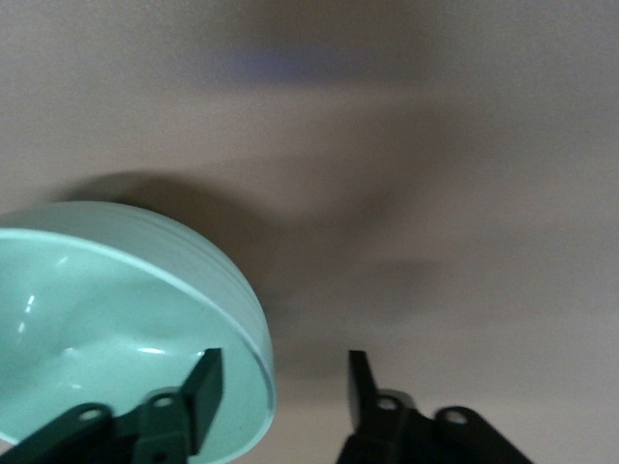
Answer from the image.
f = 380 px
Operator: From the wrist cam's point of view, where is the green bowl near (117,295) relative to the gripper's aim, horizontally and vertically? A rough figure will do.
Robot: left by 8 cm and up by 3 cm
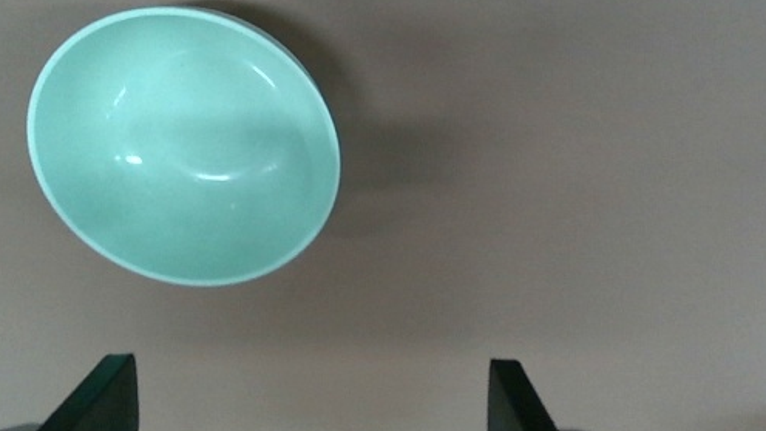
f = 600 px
Operator: From the wrist cam's point of view, where is the green bowl near (184,147) relative to the gripper's aim, horizontally and vertically? A rough figure will do.
Robot: left by 8 cm and up by 5 cm
